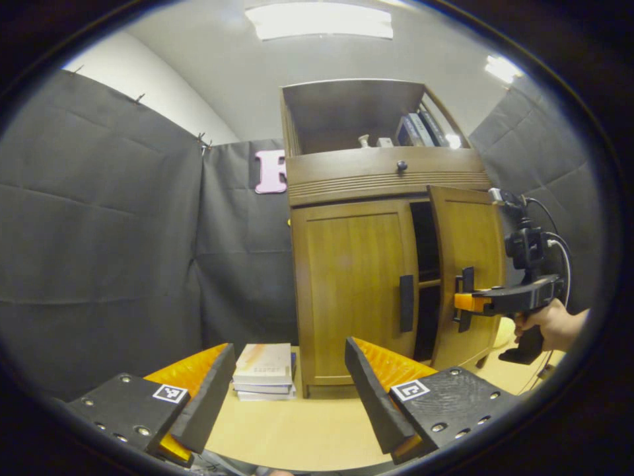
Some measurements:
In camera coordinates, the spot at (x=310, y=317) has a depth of 45.7 cm.
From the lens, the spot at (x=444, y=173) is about 49.6 cm away.
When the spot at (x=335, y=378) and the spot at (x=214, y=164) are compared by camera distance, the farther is the spot at (x=214, y=164).
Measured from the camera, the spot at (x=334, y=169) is 52.9 cm away.
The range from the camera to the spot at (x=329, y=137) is 99.5 cm.
